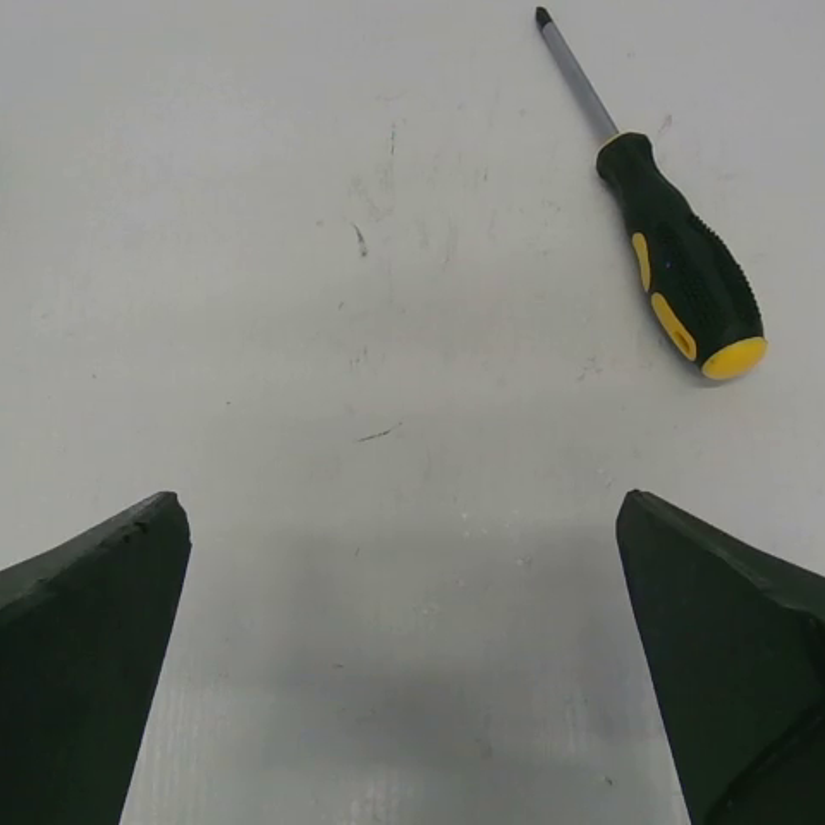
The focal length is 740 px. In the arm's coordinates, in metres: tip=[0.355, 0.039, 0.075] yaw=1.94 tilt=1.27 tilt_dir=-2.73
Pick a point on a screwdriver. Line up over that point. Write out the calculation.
Screwdriver: at (681, 281)
Where the gripper would land: (438, 565)
Gap right in the image: about 0.071 m
Gap up in the image: about 0.072 m
Image right, in the arm's axes = (cos(yaw), sin(yaw)) = (cos(1.94), sin(1.94)) = (-0.361, 0.933)
Image up, in the arm's axes = (-sin(yaw), cos(yaw)) = (-0.933, -0.361)
Move = gap right * image right + gap up * image up = 0.071 * (-0.361, 0.933) + 0.072 * (-0.933, -0.361) = (-0.093, 0.040) m
Goal = tip + move = (0.355, 0.039) + (-0.093, 0.040) = (0.262, 0.079) m
Length of the move = sqrt((-0.093)^2 + 0.040^2) = 0.101 m
Lined up already (within 0.02 m)? 0.101 >= 0.02, so no
